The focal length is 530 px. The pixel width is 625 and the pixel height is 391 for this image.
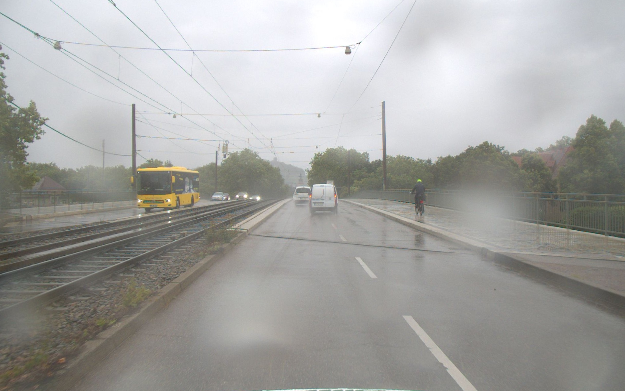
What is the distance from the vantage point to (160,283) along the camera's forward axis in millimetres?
8431

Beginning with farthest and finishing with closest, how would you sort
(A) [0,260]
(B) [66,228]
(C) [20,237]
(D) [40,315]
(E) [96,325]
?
(B) [66,228]
(C) [20,237]
(A) [0,260]
(D) [40,315]
(E) [96,325]

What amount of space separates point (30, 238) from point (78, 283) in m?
9.09

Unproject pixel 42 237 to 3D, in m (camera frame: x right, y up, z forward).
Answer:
(-8.25, -1.23, 16.41)

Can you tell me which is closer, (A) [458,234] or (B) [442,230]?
(A) [458,234]

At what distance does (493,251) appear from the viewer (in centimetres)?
1302

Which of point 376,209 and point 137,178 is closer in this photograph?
point 376,209

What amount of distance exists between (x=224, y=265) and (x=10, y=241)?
8.49 metres

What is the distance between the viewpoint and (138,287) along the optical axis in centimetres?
714

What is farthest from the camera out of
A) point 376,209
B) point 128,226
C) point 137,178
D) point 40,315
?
point 137,178

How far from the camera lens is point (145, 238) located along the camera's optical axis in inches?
646

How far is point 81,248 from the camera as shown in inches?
519

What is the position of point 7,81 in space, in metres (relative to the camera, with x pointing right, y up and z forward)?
(-20.10, 7.13, 35.21)

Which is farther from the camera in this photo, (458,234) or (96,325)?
(458,234)

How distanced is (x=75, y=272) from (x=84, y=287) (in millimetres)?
2527

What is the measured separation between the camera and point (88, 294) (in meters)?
8.07

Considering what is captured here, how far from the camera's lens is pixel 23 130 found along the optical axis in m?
33.9

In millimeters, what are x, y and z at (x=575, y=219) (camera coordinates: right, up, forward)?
(8970, -764, 18099)

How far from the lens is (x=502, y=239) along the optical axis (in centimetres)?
1492

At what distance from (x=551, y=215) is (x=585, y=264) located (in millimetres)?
9834

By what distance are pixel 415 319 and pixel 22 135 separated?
34.3 m

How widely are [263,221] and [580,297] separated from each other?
1768 centimetres

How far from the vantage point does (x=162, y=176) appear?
132 ft
